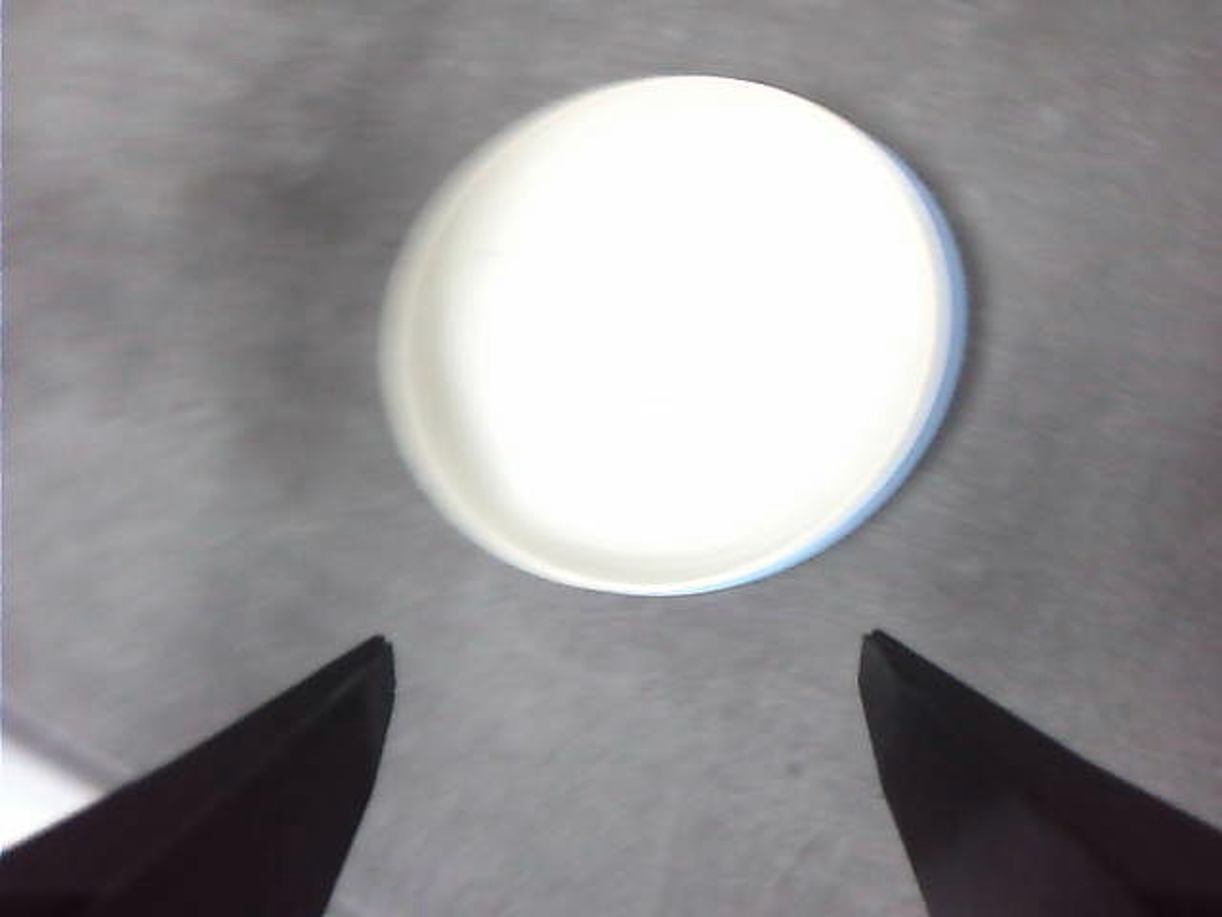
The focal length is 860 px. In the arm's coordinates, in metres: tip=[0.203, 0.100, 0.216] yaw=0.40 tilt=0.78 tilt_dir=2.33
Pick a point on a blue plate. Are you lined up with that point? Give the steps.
Blue plate: at (940, 356)
Spot straight below the gripper: (806, 724)
Offset right in the picture ≈ 0.056 m
Offset up in the picture ≈ 0.122 m
Picture right, in the arm's axes = (cos(yaw), sin(yaw)) = (cos(0.40), sin(0.40)) = (0.921, 0.389)
Picture up, in the arm's axes = (-sin(yaw), cos(yaw)) = (-0.389, 0.921)
Move = offset right × picture right + offset up × picture up = 0.056 × (0.921, 0.389) + 0.122 × (-0.389, 0.921) = (0.004, 0.134) m
Goal = tip + move = (0.203, 0.100) + (0.004, 0.134) = (0.207, 0.234) m
Distance to move = √(0.004² + 0.134²) = 0.134 m
Lined up (within 0.02 m)? 0.134 ≥ 0.02, so no
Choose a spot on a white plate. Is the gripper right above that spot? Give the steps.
White plate: at (669, 329)
Spot straight below the gripper: (806, 724)
Offset right in the picture ≈ -0.044 m
Offset up in the picture ≈ 0.151 m
Picture right, in the arm's axes = (cos(yaw), sin(yaw)) = (cos(0.40), sin(0.40)) = (0.921, 0.389)
Picture up, in the arm's axes = (-sin(yaw), cos(yaw)) = (-0.389, 0.921)
Move = offset right × picture right + offset up × picture up = -0.044 × (0.921, 0.389) + 0.151 × (-0.389, 0.921) = (-0.099, 0.122) m
Goal = tip + move = (0.203, 0.100) + (-0.099, 0.122) = (0.104, 0.222) m
Distance to move = √((-0.099)² + 0.122²) = 0.157 m
Lined up (within 0.02 m)? 0.157 ≥ 0.02, so no
